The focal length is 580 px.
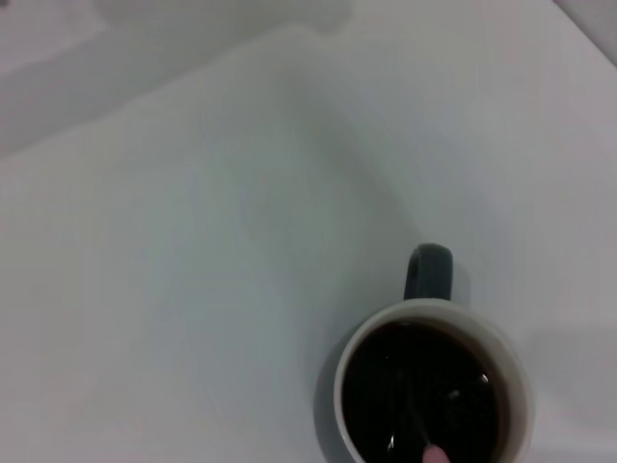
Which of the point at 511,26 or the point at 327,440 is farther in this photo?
the point at 511,26

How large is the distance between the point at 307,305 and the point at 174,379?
0.081 meters

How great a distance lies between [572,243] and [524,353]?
2.91 inches

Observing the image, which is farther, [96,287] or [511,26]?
[511,26]

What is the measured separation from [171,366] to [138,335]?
0.083 ft

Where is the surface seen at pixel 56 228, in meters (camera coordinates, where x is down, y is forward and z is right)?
(-0.003, 0.341, -0.150)

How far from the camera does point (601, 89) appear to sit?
0.386 metres

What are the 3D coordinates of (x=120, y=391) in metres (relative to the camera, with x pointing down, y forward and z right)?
(0.083, 0.309, -0.102)

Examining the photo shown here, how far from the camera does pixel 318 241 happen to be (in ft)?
1.123

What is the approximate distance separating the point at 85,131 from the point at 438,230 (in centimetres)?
22.4

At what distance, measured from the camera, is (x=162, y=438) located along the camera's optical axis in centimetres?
30.1

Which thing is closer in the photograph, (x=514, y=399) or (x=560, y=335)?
(x=514, y=399)

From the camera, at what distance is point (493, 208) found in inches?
13.91

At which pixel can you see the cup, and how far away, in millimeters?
(431, 387), 265 millimeters

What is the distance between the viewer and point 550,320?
1.084ft

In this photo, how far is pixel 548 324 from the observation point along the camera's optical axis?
330 mm

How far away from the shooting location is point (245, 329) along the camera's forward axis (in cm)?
32.2

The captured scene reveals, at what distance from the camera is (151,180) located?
35.3 cm
